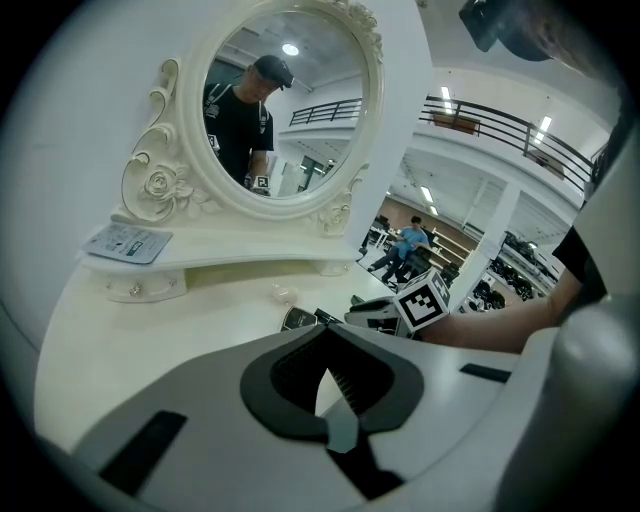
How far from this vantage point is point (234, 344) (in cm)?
20.7

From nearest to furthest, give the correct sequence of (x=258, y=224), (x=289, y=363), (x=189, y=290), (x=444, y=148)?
(x=289, y=363) < (x=189, y=290) < (x=258, y=224) < (x=444, y=148)

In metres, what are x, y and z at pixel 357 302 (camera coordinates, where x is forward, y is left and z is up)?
(0.444, -0.108, -0.148)

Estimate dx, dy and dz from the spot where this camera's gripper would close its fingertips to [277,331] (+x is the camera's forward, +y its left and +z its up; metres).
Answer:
(0.156, 0.094, -0.096)

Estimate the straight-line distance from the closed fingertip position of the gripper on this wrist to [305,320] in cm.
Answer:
20.6

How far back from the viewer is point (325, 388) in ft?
0.650

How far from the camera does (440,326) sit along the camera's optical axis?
0.636ft

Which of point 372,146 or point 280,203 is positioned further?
point 372,146

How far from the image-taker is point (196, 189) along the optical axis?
24.4 centimetres

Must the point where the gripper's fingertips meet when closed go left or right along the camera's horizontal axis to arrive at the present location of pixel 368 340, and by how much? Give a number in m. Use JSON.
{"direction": "right", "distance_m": 0.019}

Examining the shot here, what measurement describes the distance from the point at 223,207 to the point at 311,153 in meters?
4.500

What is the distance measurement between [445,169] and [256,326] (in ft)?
11.928

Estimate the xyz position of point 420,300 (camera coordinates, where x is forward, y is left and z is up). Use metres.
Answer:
(0.199, -0.148, -0.070)

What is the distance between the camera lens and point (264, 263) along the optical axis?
1.452ft

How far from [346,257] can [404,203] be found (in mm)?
4663

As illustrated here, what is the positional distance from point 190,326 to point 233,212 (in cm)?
25.6

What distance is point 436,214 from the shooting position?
4023mm

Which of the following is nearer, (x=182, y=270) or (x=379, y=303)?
(x=182, y=270)

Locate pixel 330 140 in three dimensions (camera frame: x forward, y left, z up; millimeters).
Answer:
(3470, -220, 3050)

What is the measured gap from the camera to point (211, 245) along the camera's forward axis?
10.41 inches

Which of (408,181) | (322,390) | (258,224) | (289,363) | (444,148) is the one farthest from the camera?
(408,181)

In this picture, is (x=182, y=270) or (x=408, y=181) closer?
(x=182, y=270)

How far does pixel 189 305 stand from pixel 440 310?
0.425 meters

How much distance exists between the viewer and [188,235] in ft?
0.840

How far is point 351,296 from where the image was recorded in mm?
474

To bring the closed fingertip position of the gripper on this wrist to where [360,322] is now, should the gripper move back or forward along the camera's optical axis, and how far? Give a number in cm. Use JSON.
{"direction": "forward", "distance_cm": 16.4}

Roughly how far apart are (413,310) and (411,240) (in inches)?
113.41
